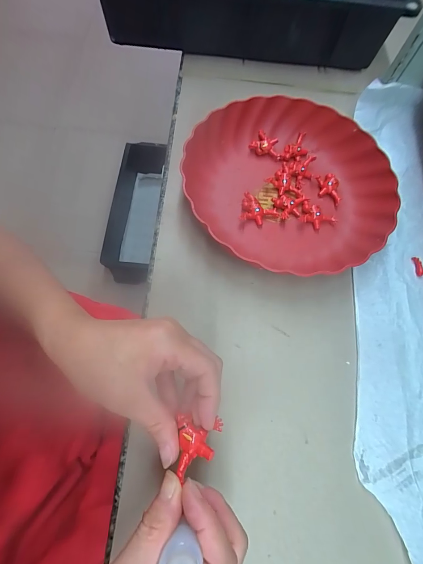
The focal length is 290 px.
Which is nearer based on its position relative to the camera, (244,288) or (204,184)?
(244,288)

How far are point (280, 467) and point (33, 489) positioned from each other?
25.1cm

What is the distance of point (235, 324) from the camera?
314 mm

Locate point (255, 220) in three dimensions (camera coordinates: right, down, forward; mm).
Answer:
(54, -75, 356)

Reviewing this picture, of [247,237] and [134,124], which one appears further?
[134,124]

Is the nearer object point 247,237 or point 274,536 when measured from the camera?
point 274,536

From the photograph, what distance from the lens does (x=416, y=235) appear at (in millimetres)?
351

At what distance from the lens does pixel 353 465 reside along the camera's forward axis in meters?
0.27

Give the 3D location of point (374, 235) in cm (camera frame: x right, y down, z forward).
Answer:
(18.2, -5.2, 32.6)

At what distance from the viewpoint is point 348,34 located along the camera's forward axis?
422 mm

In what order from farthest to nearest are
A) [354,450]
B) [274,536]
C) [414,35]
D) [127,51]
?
[127,51]
[414,35]
[354,450]
[274,536]

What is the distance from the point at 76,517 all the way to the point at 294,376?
28.0 cm

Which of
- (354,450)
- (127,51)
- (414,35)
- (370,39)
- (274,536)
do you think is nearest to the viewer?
(274,536)

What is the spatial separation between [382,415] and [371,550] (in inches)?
4.35

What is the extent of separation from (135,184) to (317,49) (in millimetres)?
932

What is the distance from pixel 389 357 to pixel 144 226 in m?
1.03

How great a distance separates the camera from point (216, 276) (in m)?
0.33

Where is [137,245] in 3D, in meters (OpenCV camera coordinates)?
(-0.287, -0.142, 1.141)

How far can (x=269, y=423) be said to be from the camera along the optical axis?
28.4 centimetres

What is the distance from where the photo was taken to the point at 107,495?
32.3 centimetres

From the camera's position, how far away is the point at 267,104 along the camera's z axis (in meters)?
0.38

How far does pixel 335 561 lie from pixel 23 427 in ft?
0.99

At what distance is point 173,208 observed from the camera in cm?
36.0
